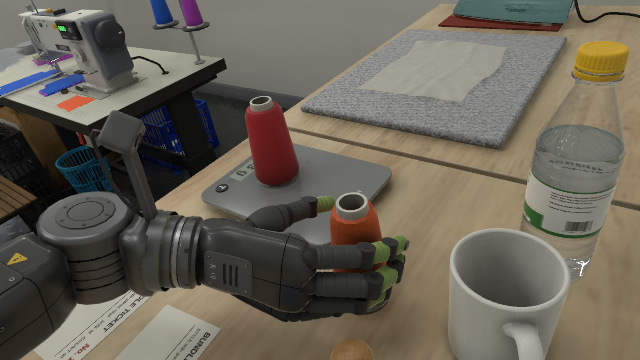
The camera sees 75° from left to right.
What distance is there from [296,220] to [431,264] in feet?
0.514

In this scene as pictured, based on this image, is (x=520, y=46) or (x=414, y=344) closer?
(x=414, y=344)

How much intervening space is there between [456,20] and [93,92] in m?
1.150

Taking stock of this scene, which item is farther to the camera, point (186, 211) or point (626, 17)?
point (626, 17)

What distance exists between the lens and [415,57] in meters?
0.876

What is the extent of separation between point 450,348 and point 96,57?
4.328ft

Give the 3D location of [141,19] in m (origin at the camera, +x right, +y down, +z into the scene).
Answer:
(-1.429, -1.285, 3.316)

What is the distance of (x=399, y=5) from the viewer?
2015 millimetres

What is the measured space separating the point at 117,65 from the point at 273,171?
3.323 ft

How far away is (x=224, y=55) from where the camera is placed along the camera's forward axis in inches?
116.84

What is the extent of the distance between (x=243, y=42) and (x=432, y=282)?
8.714 feet

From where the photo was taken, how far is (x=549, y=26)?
0.940 metres

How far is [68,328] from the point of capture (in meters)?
0.431

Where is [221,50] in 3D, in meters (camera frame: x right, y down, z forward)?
(-0.703, -0.925, 2.957)

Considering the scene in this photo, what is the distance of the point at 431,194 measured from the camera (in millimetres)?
527

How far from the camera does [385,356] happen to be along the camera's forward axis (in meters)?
0.358

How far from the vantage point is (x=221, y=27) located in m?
2.828

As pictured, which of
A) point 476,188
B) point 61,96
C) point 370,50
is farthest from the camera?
point 370,50

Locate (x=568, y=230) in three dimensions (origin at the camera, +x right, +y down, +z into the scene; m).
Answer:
(0.210, 0.043, 0.350)

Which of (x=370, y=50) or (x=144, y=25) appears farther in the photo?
(x=144, y=25)

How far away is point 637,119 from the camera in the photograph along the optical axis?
1.965 ft

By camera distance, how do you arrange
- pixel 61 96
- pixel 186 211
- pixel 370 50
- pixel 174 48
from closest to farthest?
pixel 186 211 → pixel 61 96 → pixel 370 50 → pixel 174 48

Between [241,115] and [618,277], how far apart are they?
2.679 metres
